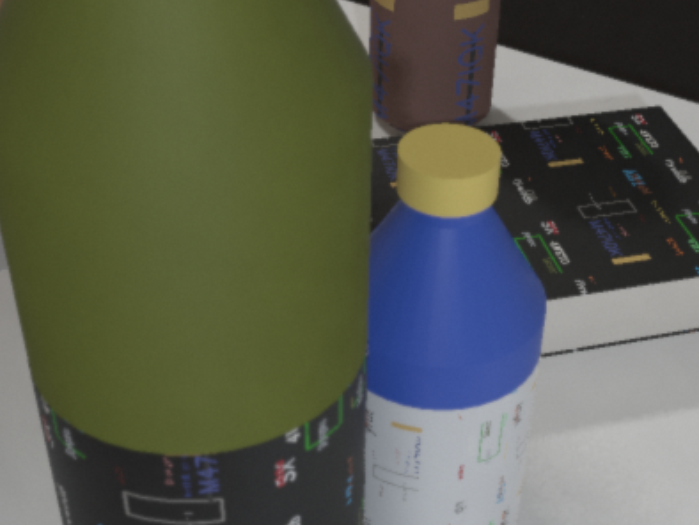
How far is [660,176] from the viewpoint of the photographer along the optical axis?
60.8cm

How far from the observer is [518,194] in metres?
0.594

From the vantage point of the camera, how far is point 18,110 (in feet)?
0.828

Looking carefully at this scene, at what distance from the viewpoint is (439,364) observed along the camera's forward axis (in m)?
0.363

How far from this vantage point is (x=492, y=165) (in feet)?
1.152

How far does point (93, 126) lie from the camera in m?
0.245

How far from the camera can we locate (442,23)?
651 millimetres
